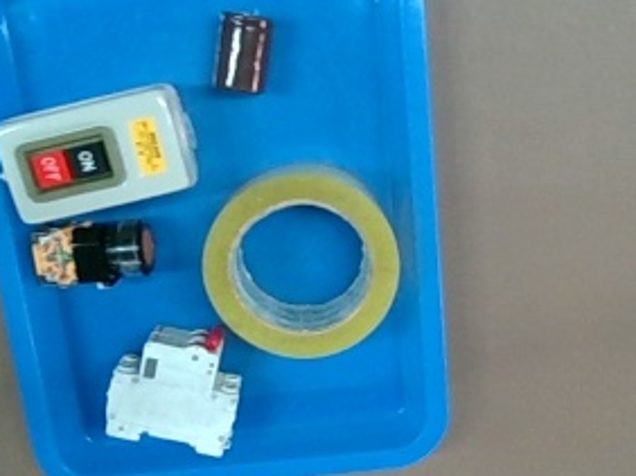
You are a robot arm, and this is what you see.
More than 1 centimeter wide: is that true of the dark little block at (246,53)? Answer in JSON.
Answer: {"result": true}
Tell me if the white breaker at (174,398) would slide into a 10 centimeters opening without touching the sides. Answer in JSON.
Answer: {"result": true}
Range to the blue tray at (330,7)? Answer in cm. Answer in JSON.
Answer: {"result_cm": 50.7}
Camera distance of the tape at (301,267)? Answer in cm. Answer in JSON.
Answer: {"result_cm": 55.5}
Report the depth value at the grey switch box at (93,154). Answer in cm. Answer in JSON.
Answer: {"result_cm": 47.4}
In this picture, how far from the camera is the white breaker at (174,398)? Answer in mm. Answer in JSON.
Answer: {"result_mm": 537}
